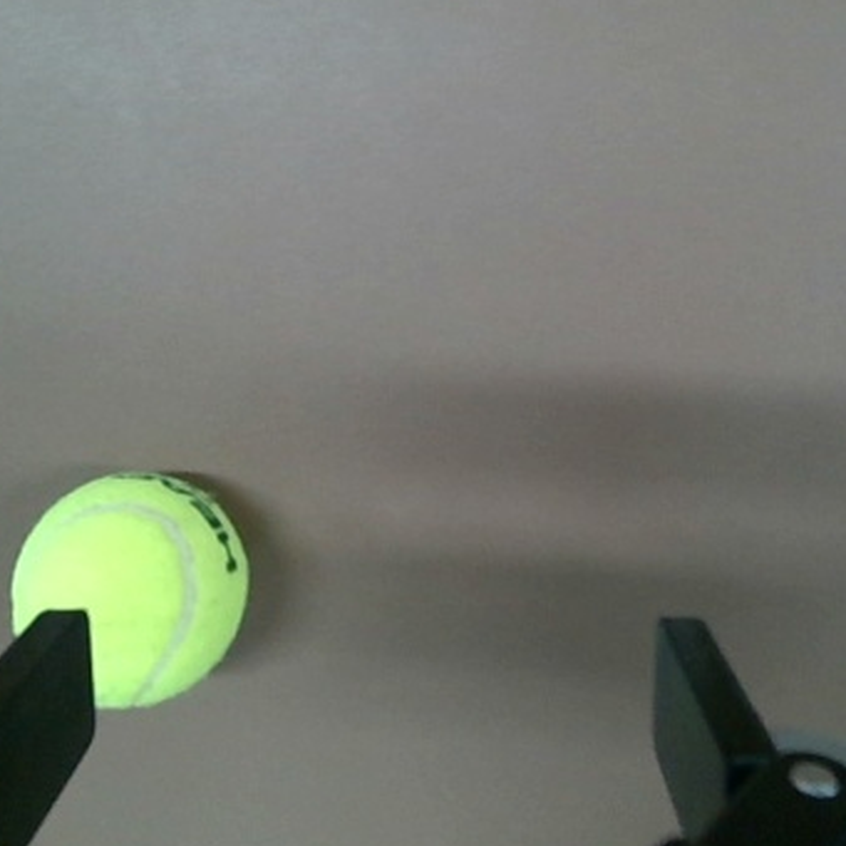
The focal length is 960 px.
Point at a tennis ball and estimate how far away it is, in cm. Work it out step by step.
Pixel: (137, 547)
Opposite edges: (51, 510), (220, 659)
Span in the image = √((220 - 51)² + (659 - 510)²) = 225 px
Real span ≈ 6.6 cm
Depth = focal length · real span / span in the image = 960 · 6.6 / 225 = 28.2 cm
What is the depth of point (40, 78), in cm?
29.6
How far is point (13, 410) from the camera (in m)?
0.304
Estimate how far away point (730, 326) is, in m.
0.299
